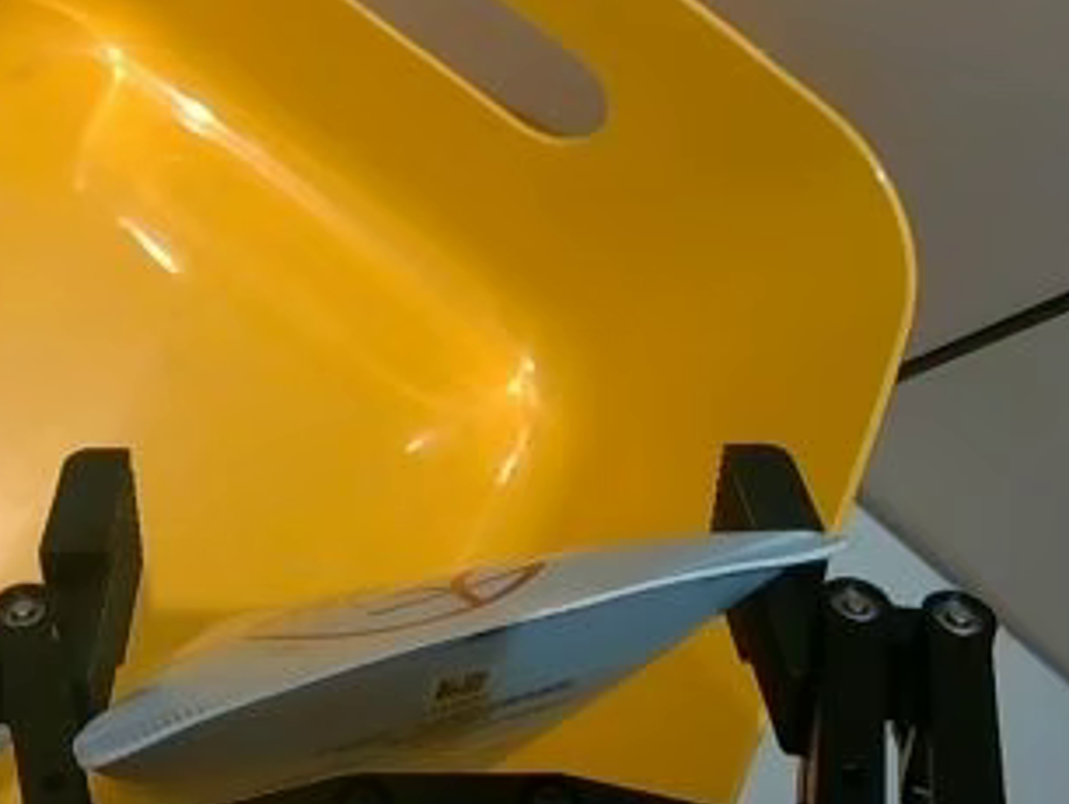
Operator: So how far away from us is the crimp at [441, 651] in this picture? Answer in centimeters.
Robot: 13.2
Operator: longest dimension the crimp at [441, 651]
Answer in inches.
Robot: 2.8
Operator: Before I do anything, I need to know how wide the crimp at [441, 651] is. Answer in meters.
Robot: 0.015
